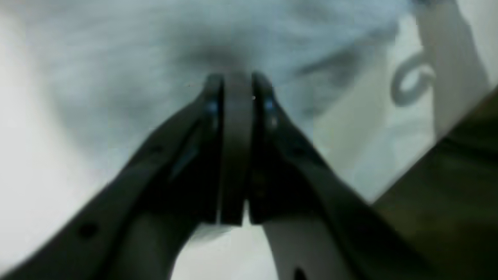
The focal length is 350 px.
Input: Kindly provide the distance between the spot at pixel (393, 45) and the spot at pixel (63, 77). [inches] Leave out the unit.
Output: 8.2
Input: Looking at this photo, is the spot at pixel (150, 11) farther from the camera than the spot at pixel (393, 45)?
Output: No.
Input: Distance from camera: which is greater, the spot at pixel (54, 211) or the spot at pixel (321, 238)?
Output: spot at pixel (54, 211)
